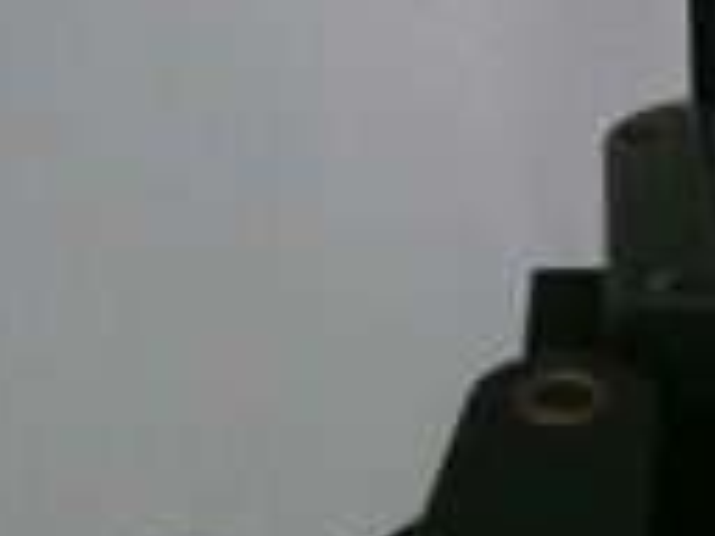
Q1. Find the distance between the spot at pixel (x=460, y=214) and the camera.
A1. Around 16.8cm.

Q2. What distance is the spot at pixel (x=455, y=343) from the camera at?
A2. Around 16.3cm.

Q3. Depth to the spot at pixel (x=159, y=304), please.
A3. Around 17.6cm.

Q4. Estimate the real-world distance between the spot at pixel (x=242, y=309) and the spot at pixel (x=460, y=214).
A4. Around 3.2cm.

Q5. Quick one: the spot at pixel (x=259, y=125) or the spot at pixel (x=656, y=293), which is farther out from the camera?
A5. The spot at pixel (x=259, y=125).

Q6. how far away is the spot at pixel (x=494, y=321) from the camera in this shot
A6. Around 16.2cm.

Q7. Give me the range from the camera to the spot at pixel (x=242, y=309).
A7. Around 17.3cm.

Q8. Q: distance between the spot at pixel (x=494, y=321) and the spot at pixel (x=159, y=304)?
A8. Around 4.7cm.

